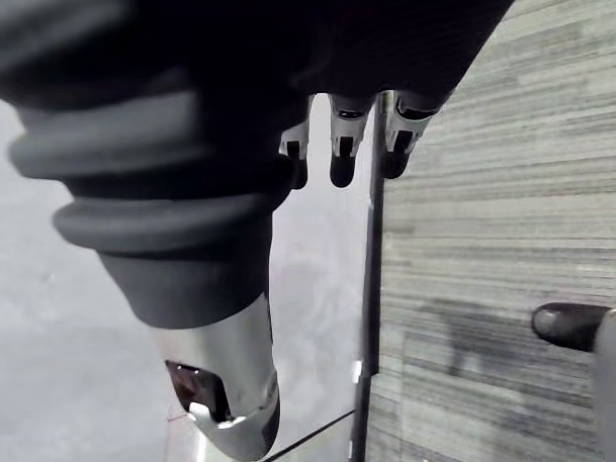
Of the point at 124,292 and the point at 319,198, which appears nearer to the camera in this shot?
the point at 124,292

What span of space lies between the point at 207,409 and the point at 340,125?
0.381ft

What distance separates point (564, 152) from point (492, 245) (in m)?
0.19

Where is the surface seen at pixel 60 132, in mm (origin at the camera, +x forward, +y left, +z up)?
(45, 37, 15)

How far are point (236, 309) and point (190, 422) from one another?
0.33 meters

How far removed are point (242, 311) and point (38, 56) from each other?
0.05 meters

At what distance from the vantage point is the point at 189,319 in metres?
0.06

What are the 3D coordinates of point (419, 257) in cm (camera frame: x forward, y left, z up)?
(62.9, -22.8, -5.4)

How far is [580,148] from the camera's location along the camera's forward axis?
50.3 centimetres

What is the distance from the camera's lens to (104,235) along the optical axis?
5.3 centimetres

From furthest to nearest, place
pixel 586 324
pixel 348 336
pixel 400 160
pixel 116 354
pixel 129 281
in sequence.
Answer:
1. pixel 348 336
2. pixel 586 324
3. pixel 116 354
4. pixel 400 160
5. pixel 129 281

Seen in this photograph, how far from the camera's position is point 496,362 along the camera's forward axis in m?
0.52

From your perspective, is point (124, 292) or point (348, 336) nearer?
point (124, 292)

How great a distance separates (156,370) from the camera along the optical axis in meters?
0.29

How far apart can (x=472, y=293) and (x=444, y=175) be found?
0.24 m

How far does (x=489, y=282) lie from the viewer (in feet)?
1.79

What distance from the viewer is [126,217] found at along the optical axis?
0.170ft

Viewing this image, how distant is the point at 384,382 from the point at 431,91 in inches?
25.93

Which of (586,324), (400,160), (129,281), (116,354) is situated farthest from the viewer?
(586,324)

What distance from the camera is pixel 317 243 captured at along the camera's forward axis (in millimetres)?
506

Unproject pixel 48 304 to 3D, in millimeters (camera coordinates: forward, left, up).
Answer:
(224, 193, -55)

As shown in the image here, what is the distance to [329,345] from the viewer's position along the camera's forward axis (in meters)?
0.54

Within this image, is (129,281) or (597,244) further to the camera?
(597,244)
